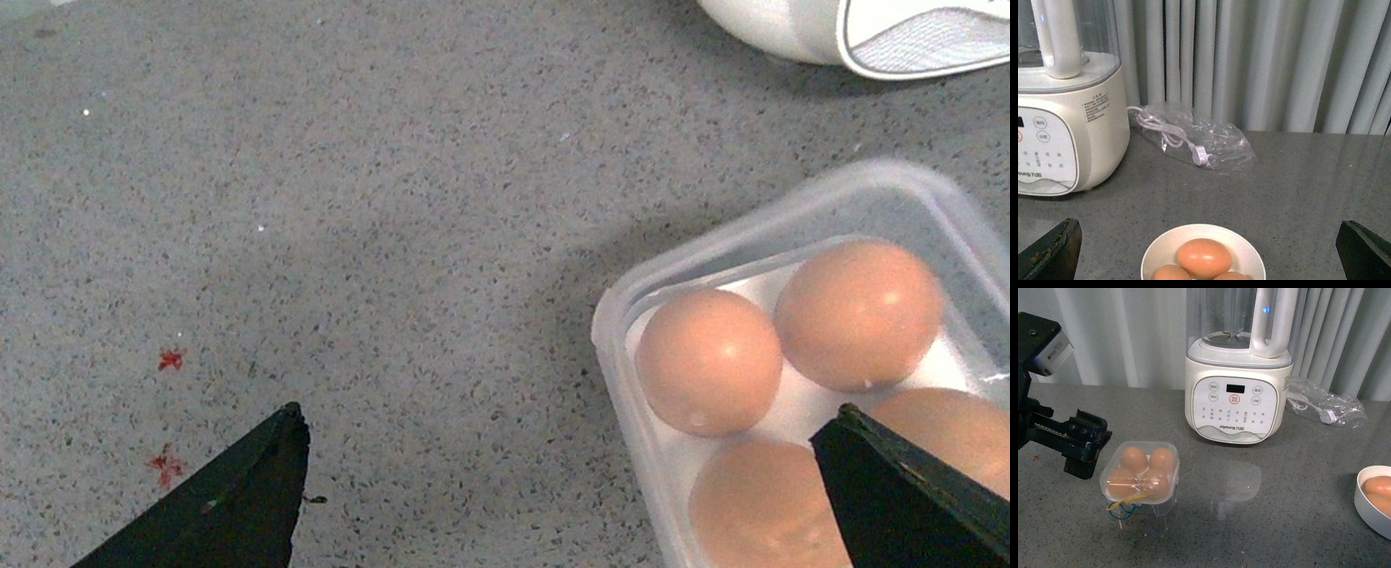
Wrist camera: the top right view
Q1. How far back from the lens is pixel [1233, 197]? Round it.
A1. 19 inches

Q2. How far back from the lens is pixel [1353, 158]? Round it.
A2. 24 inches

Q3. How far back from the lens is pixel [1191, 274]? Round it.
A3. 12 inches

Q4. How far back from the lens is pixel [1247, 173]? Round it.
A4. 21 inches

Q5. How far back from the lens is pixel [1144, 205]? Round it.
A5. 17 inches

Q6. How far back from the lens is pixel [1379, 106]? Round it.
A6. 27 inches

